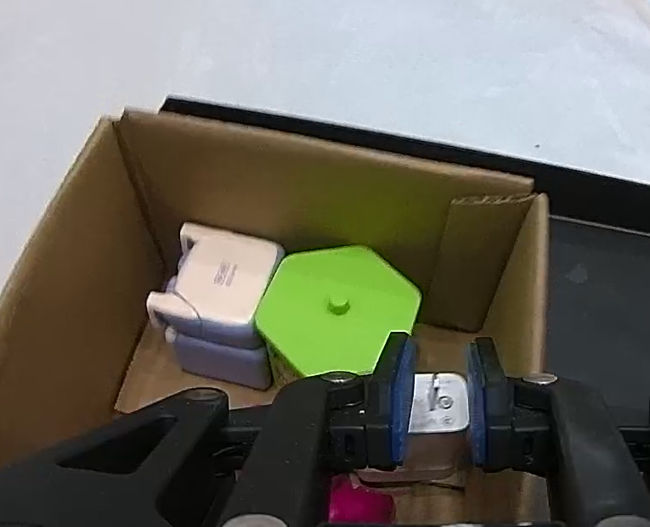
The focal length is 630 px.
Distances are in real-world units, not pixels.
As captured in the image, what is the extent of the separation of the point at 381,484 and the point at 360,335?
0.180 feet

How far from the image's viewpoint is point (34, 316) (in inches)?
7.24

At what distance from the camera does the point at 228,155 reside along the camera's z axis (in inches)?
8.60

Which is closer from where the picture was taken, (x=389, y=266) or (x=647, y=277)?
(x=389, y=266)

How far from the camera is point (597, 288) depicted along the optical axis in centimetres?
28.1

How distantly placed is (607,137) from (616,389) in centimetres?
16.1

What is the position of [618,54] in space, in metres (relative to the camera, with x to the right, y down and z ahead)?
(0.195, -0.140, 0.378)

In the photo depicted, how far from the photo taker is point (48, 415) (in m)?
0.20

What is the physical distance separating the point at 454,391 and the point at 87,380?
0.494 ft

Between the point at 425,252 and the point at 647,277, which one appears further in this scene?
the point at 647,277

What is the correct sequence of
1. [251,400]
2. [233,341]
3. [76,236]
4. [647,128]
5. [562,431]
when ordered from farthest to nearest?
[647,128] → [251,400] → [233,341] → [76,236] → [562,431]

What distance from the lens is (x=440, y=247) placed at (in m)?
0.22

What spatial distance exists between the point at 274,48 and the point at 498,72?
14.2 cm

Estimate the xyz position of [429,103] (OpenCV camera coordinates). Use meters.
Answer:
(0.060, -0.093, 0.357)

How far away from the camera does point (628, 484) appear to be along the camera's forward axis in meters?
0.06

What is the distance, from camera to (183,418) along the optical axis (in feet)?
0.27

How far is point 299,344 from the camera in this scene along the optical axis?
20.7 centimetres

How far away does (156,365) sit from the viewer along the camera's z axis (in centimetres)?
25.6

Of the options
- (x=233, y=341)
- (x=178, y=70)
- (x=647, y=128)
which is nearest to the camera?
(x=233, y=341)

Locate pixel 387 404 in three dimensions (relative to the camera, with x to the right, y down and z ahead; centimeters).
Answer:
(1.0, 2.4, 10.5)

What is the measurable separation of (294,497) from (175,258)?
0.691ft

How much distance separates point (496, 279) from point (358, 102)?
6.67 inches

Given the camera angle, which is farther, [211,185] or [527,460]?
[211,185]
